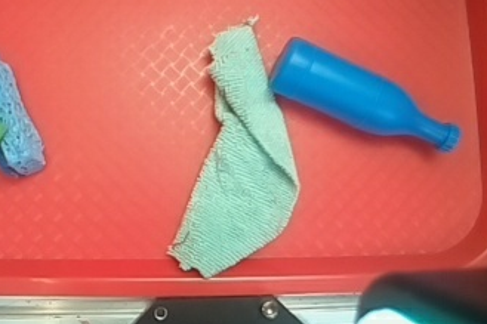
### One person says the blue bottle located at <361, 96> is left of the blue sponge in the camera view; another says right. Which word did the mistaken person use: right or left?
Left

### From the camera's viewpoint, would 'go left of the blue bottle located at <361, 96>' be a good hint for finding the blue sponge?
Yes

